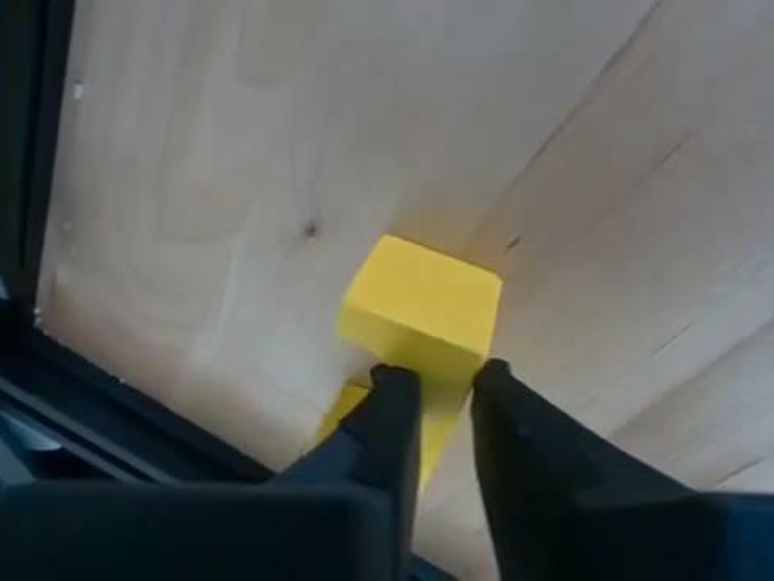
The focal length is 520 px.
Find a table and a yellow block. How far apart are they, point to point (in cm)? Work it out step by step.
Table: pixel (716, 242), depth ≈ 9.9 cm
Yellow block: pixel (420, 304), depth ≈ 10.1 cm
Offset across the image ≈ 5.8 cm
Depth offset = 10.1 - 9.9 = 0.2 cm
Straight-line distance = sqrt(offset across the image^2 + depth offset^2) = sqrt(5.8^2 + 0.2^2) = 5.8 cm
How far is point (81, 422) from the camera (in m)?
0.169
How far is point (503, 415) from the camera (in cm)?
7.8
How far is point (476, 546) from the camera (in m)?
0.169
